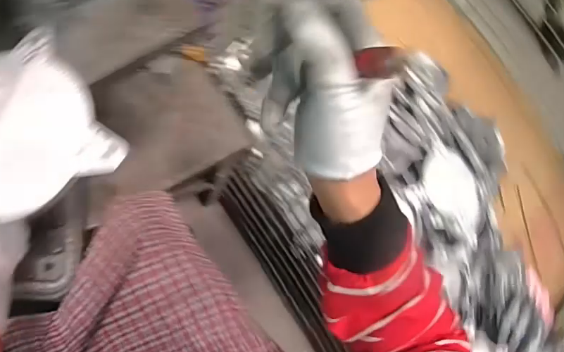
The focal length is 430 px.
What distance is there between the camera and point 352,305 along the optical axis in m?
0.34

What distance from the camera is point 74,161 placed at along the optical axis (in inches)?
11.21

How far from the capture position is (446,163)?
960 millimetres

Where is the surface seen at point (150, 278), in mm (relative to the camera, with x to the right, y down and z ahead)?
(-159, 128, 510)

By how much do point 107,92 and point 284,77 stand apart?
1.768 feet

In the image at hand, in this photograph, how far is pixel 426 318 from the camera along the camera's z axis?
33.7 cm

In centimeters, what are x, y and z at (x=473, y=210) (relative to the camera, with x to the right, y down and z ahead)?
(48.1, 7.6, 99.4)

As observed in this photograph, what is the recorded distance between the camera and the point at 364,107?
0.24 metres

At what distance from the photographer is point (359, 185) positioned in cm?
28.3

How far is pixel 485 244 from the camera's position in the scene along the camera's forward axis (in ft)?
3.30

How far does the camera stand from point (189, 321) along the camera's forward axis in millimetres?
495

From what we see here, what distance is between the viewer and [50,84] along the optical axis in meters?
0.29

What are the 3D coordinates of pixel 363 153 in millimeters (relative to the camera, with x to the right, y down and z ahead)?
(49, -13, 254)
